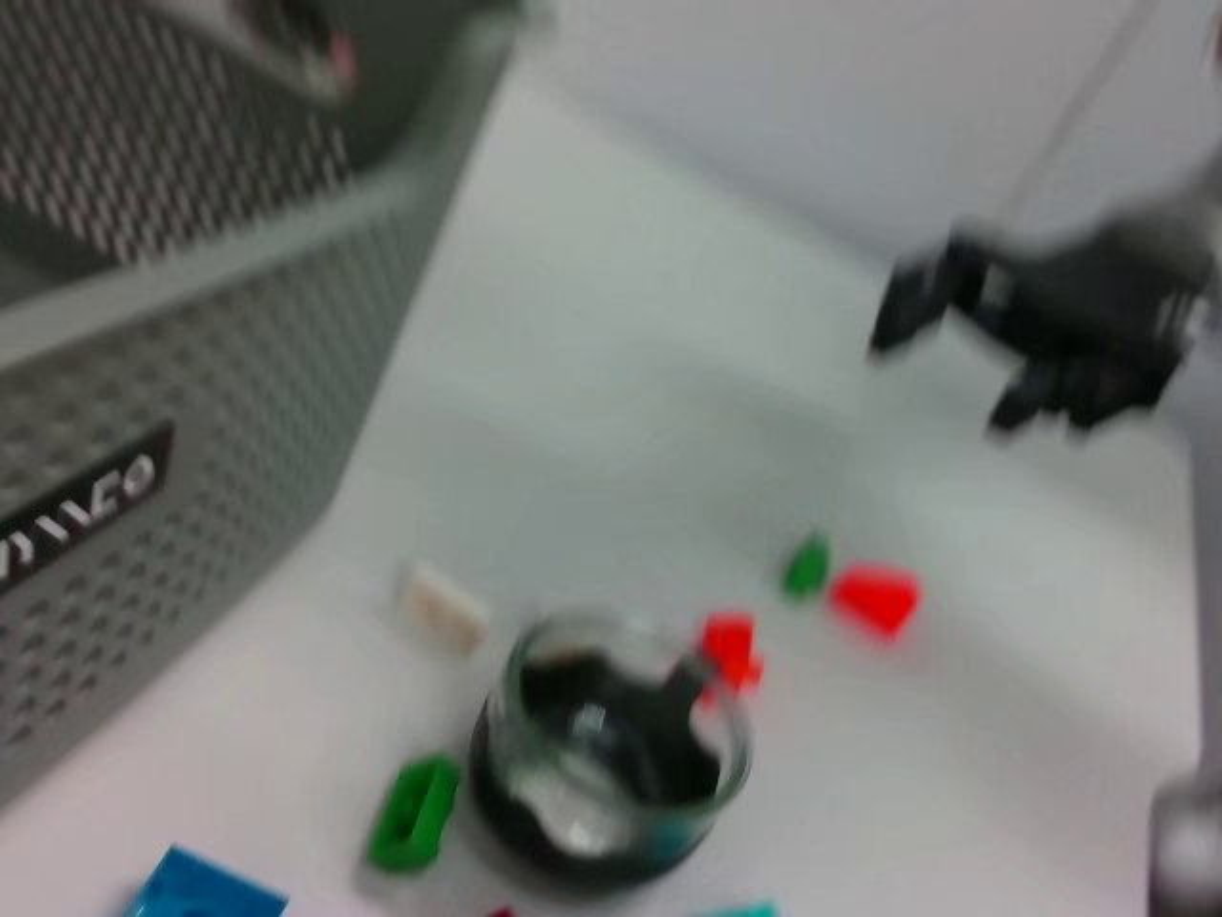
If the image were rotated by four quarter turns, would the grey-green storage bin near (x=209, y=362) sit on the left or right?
left
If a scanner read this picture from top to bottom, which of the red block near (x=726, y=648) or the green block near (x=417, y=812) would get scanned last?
the green block
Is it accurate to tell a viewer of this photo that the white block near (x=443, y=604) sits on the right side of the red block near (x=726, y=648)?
no
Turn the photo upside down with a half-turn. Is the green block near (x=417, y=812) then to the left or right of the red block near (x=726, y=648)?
right
